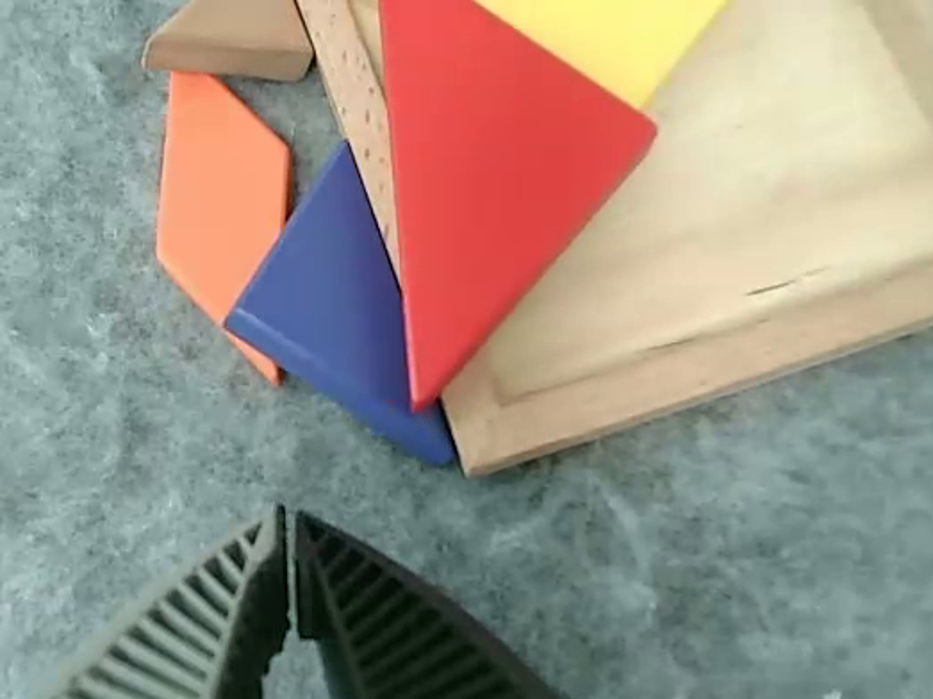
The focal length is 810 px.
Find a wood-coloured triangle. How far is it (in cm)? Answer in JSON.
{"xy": [238, 36], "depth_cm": 15.1}
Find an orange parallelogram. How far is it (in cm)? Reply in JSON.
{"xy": [220, 198], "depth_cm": 14.9}
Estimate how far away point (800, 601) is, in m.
0.13
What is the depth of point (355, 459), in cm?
13.9
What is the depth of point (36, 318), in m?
0.15
